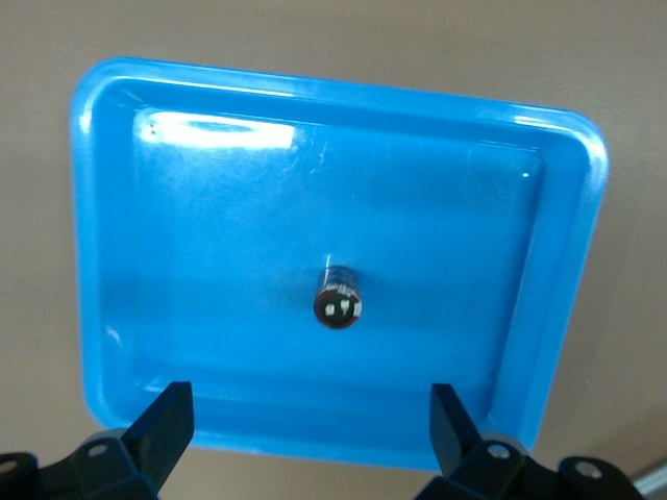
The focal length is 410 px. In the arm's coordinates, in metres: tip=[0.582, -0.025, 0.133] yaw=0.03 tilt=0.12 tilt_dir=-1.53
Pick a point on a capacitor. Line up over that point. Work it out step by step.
Capacitor: at (339, 297)
Going straight down, the gripper lands at: (320, 324)
Gap right in the image ≈ 0.013 m
Gap up in the image ≈ 0.018 m
Image right, in the arm's axes = (cos(yaw), sin(yaw)) = (cos(0.03), sin(0.03)) = (1.000, 0.030)
Image up, in the arm's axes = (-sin(yaw), cos(yaw)) = (-0.030, 1.000)
Move = gap right × image right + gap up × image up = 0.013 × (1.000, 0.030) + 0.018 × (-0.030, 1.000) = (0.012, 0.018) m
Goal = tip + move = (0.582, -0.025) + (0.012, 0.018) = (0.594, -0.007) m
Length of the move = √(0.012² + 0.018²) = 0.022 m
Already lined up (within 0.02 m)? 0.022 ≥ 0.02, so no
